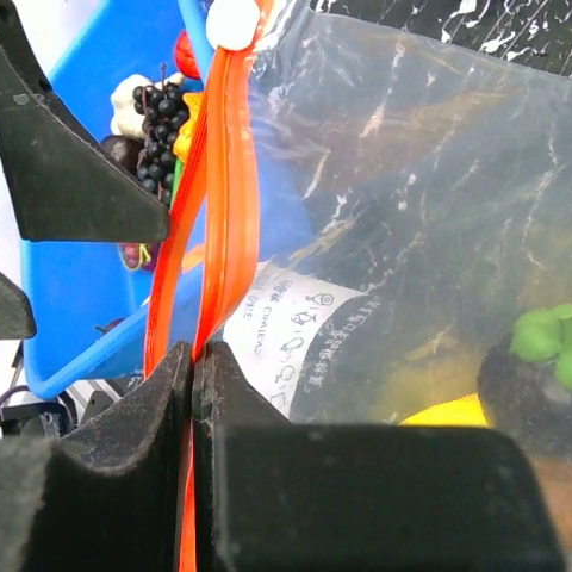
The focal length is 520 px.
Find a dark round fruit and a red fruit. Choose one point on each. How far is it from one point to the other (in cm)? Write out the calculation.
Dark round fruit: at (570, 426), depth ≈ 29.6 cm
Red fruit: at (180, 60), depth ≈ 56.3 cm
Offset in the image plane ≈ 41.3 cm
Depth offset = 56.3 − 29.6 = 26.7 cm
Straight-line distance = √(offset in the image plane² + depth offset²) = √(41.3² + 26.7²) = 49.2 cm
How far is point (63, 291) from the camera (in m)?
0.551
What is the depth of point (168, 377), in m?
0.111
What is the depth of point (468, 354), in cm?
34.2
